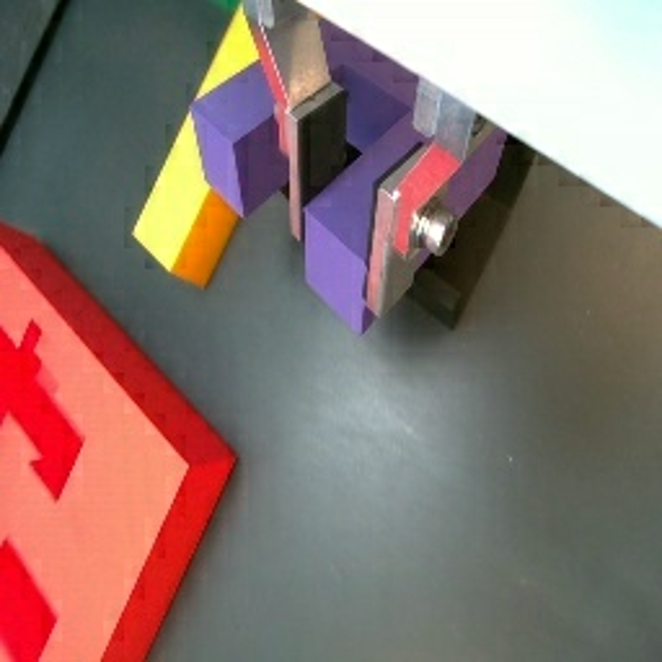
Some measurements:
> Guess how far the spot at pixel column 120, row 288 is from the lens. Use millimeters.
I'd say 300 millimeters.
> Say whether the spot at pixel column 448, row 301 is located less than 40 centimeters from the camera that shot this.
yes
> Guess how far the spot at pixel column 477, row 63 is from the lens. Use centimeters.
Maybe 6.9 centimeters.
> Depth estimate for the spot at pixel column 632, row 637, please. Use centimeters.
Approximately 18.5 centimeters.
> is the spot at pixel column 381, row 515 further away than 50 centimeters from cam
no
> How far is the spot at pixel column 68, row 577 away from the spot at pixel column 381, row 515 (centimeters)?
17.4 centimeters or so.
